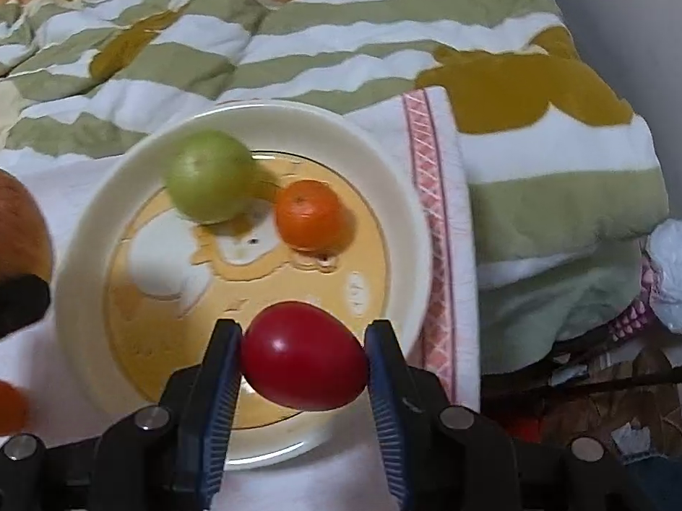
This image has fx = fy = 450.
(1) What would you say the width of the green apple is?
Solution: Around 4.7 cm.
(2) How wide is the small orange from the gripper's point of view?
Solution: Around 3.5 cm.
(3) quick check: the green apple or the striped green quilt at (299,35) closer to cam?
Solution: The green apple.
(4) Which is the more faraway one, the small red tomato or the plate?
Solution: The plate.
